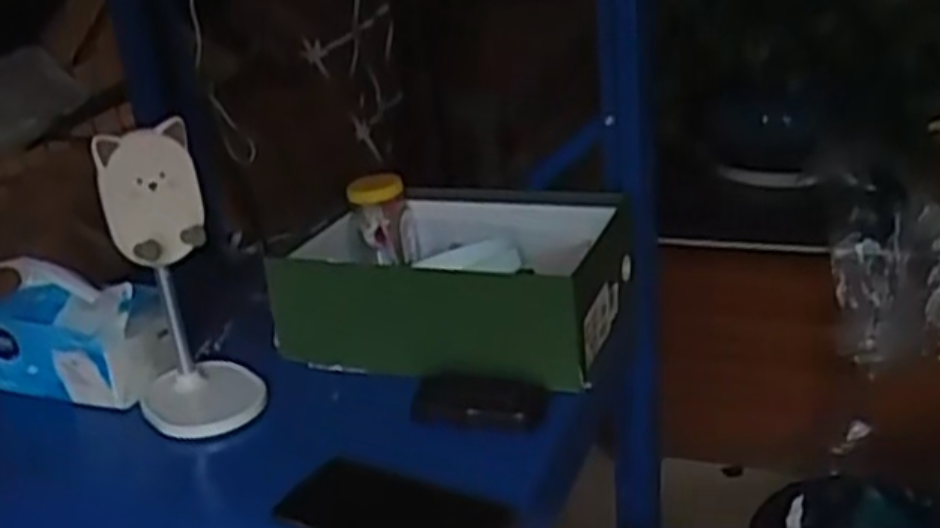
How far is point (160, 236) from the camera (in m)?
0.787
